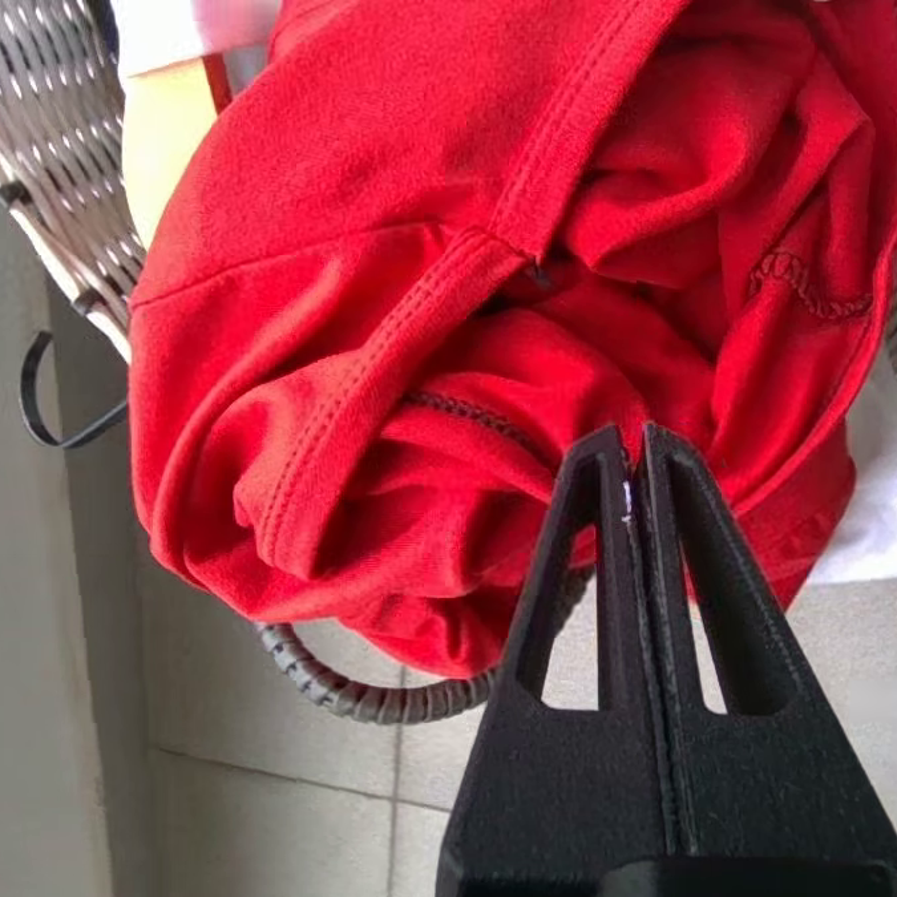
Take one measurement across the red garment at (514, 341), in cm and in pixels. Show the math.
Real size ≈ 18.7 cm
Edge pixels: (132, 341), (880, 341)
Apparent size = 880 − 132 = 748 px
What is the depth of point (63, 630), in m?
0.659
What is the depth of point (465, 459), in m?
0.200
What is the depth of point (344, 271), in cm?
19.8
